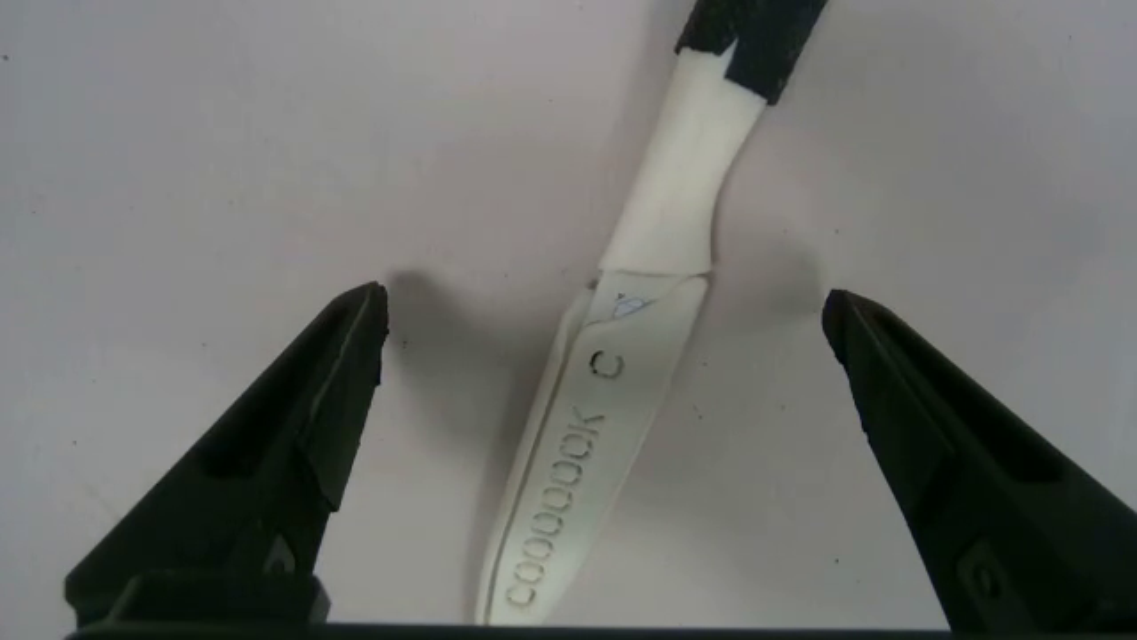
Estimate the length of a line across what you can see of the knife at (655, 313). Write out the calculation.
Actual size ≈ 2.7 cm
Endpoints: (590, 287), (692, 328)
Size in pixels = √((692 - 590)² + (328 - 287)²) = 110 px
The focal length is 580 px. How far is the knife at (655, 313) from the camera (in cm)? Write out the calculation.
Depth = focal length · actual size / size in pixels = 580 · 2.7 / 110 = 14.2 cm
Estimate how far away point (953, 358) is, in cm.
14.7
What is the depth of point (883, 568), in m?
0.156
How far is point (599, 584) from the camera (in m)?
0.156
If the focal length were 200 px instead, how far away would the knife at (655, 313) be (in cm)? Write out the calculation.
Depth = focal length · actual size / size in pixels = 200 · 2.7 / 110 = 4.9 cm
